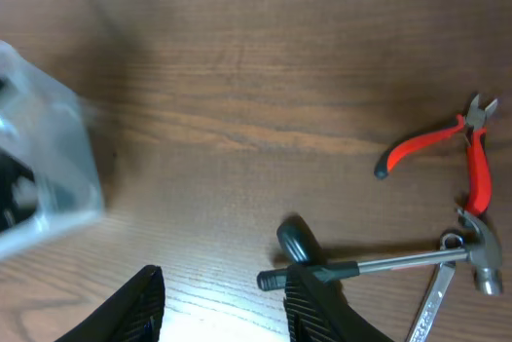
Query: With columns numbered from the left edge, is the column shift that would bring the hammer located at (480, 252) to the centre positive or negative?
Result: Negative
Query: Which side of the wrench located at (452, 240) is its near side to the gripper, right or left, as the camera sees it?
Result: Left
